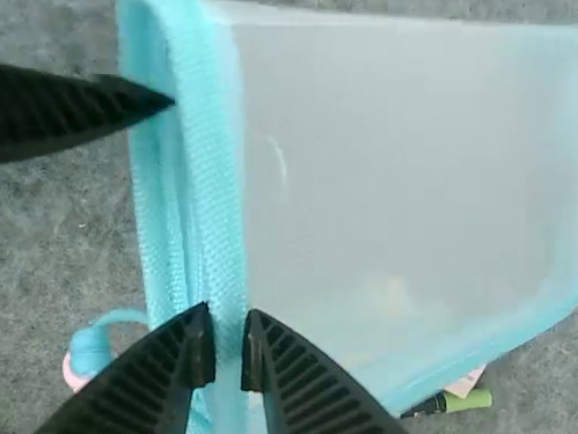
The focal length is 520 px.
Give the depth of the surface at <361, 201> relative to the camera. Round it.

20 cm

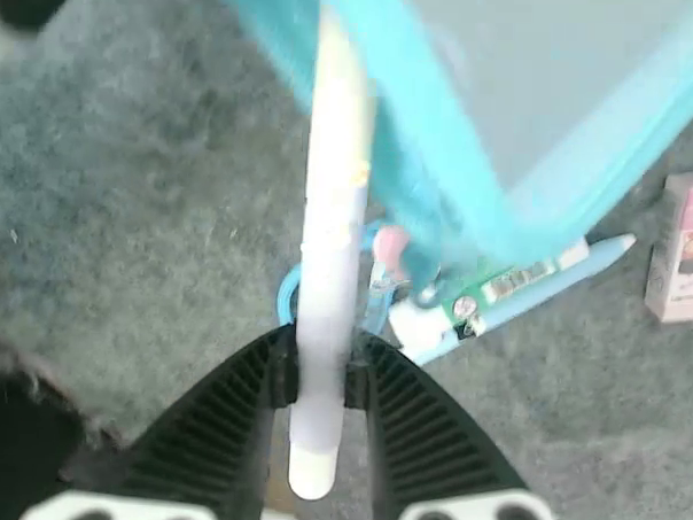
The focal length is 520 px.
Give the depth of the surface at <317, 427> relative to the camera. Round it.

13 cm

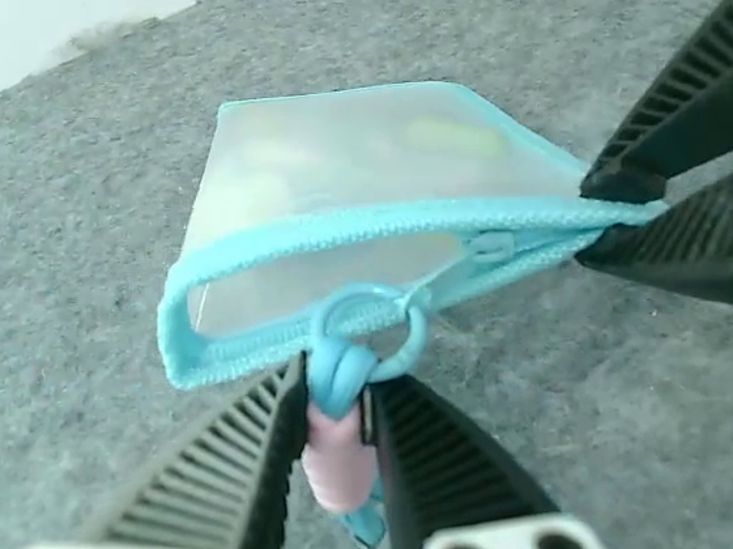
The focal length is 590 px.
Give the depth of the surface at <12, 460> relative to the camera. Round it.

21 cm

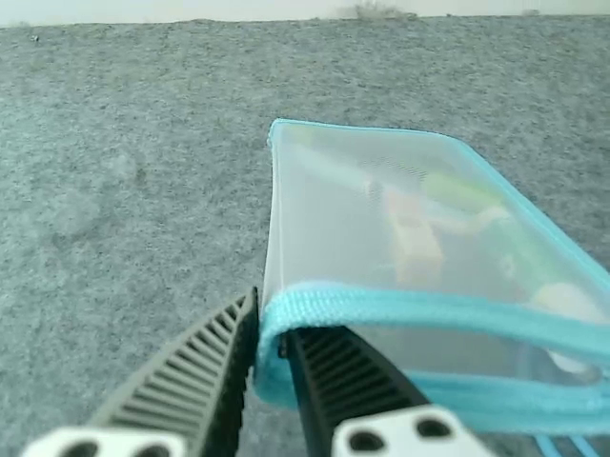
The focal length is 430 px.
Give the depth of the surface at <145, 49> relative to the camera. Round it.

32 cm

